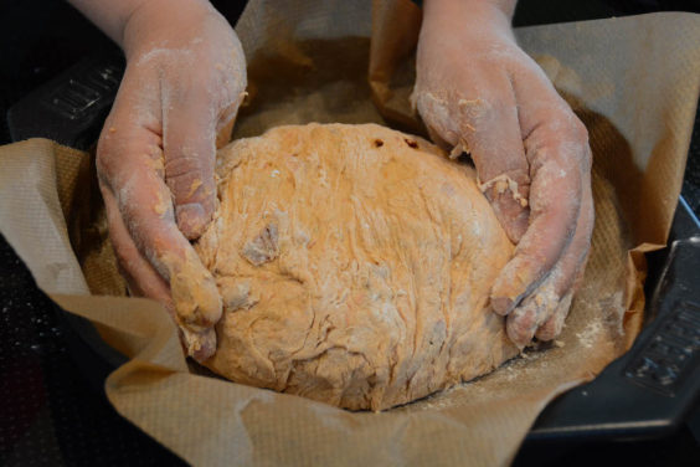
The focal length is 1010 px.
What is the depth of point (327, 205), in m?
0.57
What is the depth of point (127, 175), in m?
0.55
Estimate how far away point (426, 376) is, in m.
0.55
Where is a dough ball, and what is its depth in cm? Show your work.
Pixel: (353, 266)
Edge pixels: (219, 196), (516, 350)
Size in pixels = sqrt((516 - 219)**2 + (350 - 196)**2) = 335 px
Actual size ~ 18.5 cm
Distance from the camera = focal length * actual size / size in pixels = 1010 * 18.5 / 335 = 55.8 cm
